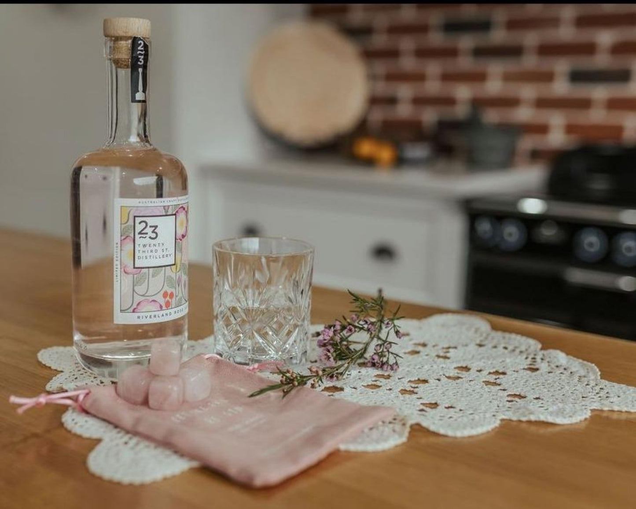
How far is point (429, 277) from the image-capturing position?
221cm

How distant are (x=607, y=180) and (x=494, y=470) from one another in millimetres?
1856

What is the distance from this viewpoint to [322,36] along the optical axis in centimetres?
296

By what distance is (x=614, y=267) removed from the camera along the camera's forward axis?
1.91m

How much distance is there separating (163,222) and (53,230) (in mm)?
2394

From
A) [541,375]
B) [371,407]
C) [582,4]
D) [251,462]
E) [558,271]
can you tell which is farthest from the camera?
[582,4]

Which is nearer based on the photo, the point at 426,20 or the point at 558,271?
the point at 558,271

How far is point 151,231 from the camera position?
0.75 metres

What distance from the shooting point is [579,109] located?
8.44 ft

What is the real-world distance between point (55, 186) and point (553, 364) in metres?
2.46

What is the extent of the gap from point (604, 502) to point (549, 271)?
59.7 inches

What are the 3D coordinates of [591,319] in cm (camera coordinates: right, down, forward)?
(67, 16, 196)

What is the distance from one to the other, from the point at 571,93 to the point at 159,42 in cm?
133

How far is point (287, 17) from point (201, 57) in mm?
526

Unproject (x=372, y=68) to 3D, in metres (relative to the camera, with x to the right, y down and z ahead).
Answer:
(0.21, -0.70, 3.02)

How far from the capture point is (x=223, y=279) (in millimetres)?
811

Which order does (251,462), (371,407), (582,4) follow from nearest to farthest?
(251,462) < (371,407) < (582,4)

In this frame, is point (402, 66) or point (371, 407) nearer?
point (371, 407)

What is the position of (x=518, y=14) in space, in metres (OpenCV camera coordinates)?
(0.66, -0.79, 2.64)

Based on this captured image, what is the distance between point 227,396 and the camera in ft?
2.32

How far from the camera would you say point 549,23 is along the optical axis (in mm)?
2580

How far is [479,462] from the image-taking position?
0.61 meters

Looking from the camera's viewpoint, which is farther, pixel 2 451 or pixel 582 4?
pixel 582 4
